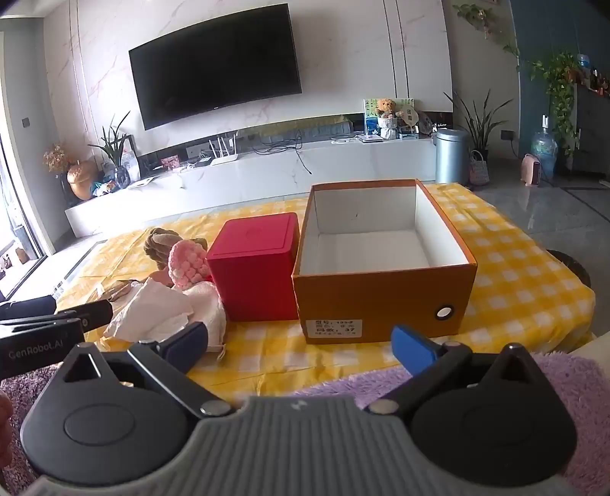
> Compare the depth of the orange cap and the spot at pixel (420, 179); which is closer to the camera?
I'd need a view that shows the orange cap, and this one doesn't.
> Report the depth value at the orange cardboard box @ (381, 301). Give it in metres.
0.31m
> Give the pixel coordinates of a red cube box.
(256, 275)
